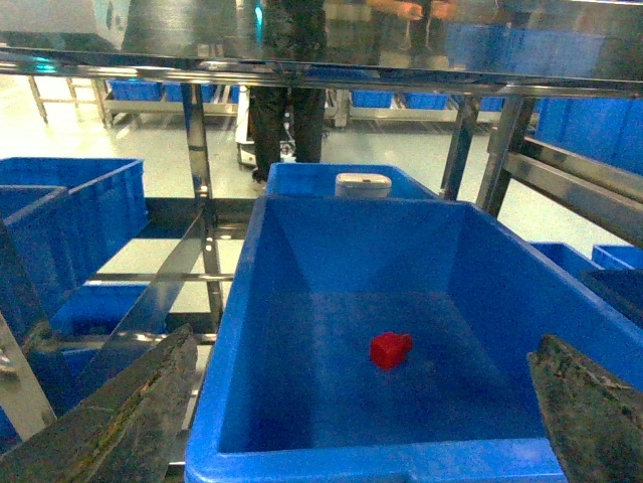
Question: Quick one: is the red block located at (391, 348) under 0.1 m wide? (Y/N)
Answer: Y

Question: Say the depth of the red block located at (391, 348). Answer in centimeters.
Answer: 52.4

